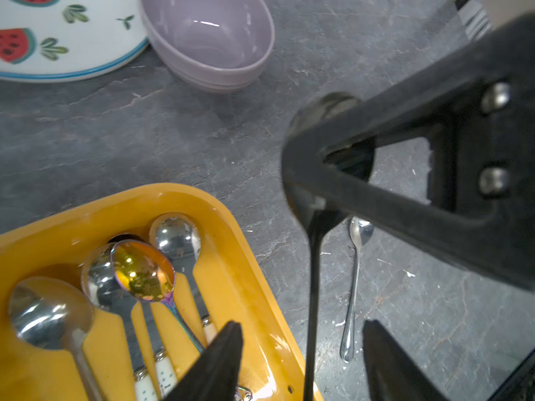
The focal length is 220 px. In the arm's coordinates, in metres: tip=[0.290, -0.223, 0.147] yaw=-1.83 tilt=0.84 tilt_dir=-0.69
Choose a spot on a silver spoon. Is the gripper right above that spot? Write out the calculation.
Silver spoon: at (50, 309)
Where the gripper would land: (242, 297)
Error right in the picture ≈ -0.128 m
Error up in the picture ≈ -0.001 m
Picture right, in the arm's axes = (cos(yaw), sin(yaw)) = (cos(-1.83), sin(-1.83)) = (-0.256, -0.967)
Picture up, in the arm's axes = (-sin(yaw), cos(yaw)) = (0.967, -0.256)
Move = error right × picture right + error up × picture up = -0.128 × (-0.256, -0.967) + (-0.001) × (0.967, -0.256) = (0.032, 0.124) m
Target = tip + move = (0.290, -0.223) + (0.032, 0.124) = (0.322, -0.099) m
Length of the move = √(0.032² + 0.124²) = 0.128 m
Lined up (within 0.02 m)? 0.128 ≥ 0.02, so no
